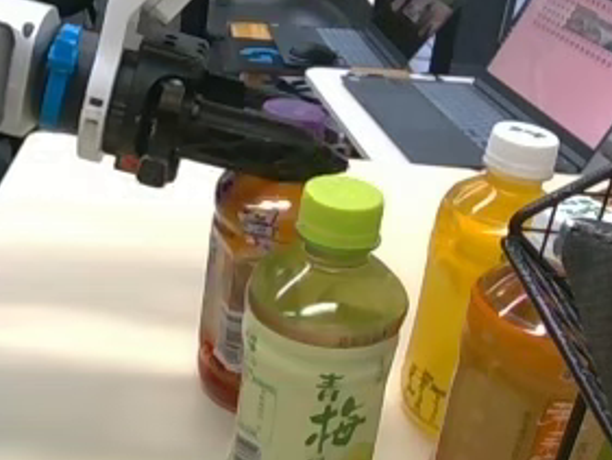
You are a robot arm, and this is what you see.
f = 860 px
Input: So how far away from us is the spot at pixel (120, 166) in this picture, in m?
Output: 0.378 metres
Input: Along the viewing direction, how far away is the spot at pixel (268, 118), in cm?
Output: 37.7 centimetres
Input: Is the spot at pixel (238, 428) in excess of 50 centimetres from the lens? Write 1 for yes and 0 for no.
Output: 0
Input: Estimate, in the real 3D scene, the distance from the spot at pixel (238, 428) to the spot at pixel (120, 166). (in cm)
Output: 12.5 centimetres
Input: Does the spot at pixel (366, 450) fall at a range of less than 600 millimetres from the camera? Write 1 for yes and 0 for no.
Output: 1
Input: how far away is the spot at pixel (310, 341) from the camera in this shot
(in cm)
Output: 32.2 centimetres
